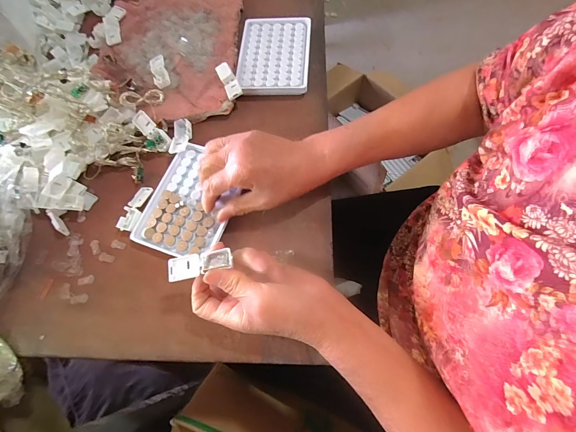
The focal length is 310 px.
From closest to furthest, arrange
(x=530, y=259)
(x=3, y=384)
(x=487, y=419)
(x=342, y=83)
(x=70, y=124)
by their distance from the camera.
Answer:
(x=530, y=259) → (x=487, y=419) → (x=3, y=384) → (x=70, y=124) → (x=342, y=83)

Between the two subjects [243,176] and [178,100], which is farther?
[178,100]

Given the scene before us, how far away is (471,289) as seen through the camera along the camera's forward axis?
0.819 feet

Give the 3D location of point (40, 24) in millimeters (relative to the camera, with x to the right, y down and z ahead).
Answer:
(-389, -302, 472)

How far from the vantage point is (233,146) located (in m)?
0.293

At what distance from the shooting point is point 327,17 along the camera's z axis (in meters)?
1.379

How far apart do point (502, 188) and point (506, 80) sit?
10.1 centimetres

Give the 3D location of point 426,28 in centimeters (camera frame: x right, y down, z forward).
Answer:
(60.2, -82.3, 128.4)

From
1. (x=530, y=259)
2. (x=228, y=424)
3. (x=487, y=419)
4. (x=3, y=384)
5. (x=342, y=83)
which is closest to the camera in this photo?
(x=530, y=259)

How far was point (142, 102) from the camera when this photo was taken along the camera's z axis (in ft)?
1.310

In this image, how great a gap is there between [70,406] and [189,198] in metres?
0.609

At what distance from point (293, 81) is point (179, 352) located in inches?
13.19

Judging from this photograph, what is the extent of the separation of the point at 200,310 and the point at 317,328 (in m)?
0.103

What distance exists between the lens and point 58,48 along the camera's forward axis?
0.464 meters

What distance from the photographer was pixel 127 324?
0.314m

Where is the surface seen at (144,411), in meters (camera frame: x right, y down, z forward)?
(-0.255, 0.344, 0.568)

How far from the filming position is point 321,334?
0.249 metres

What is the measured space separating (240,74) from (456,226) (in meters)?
0.324

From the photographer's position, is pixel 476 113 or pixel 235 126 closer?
pixel 476 113

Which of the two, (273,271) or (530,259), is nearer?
(530,259)

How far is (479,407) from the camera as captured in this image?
0.224 metres

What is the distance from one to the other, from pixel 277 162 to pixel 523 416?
0.252 m

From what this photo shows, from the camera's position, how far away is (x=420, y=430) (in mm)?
239
